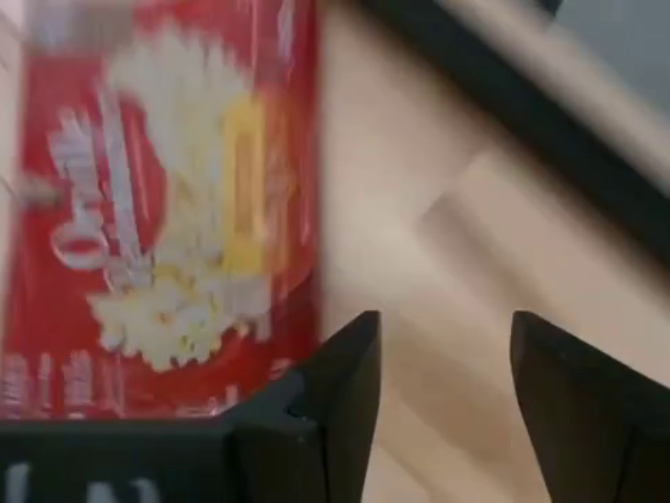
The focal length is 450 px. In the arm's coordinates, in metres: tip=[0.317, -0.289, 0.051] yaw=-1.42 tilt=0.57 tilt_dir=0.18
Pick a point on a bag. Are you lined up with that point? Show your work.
Bag: at (164, 222)
Going straight down, the gripper lands at: (435, 339)
Error right in the picture ≈ -0.094 m
Error up in the picture ≈ 0.038 m
Picture right, in the arm's axes = (cos(yaw), sin(yaw)) = (cos(-1.42), sin(-1.42)) = (0.150, -0.989)
Picture up, in the arm's axes = (-sin(yaw), cos(yaw)) = (0.989, 0.150)
Move = error right × picture right + error up × picture up = -0.094 × (0.150, -0.989) + 0.038 × (0.989, 0.150) = (0.023, 0.099) m
New position = tip + move = (0.317, -0.289) + (0.023, 0.099) = (0.340, -0.190) m
Length of the move = √(0.023² + 0.099²) = 0.102 m
Lined up (within 0.02 m)? 0.102 ≥ 0.02, so no
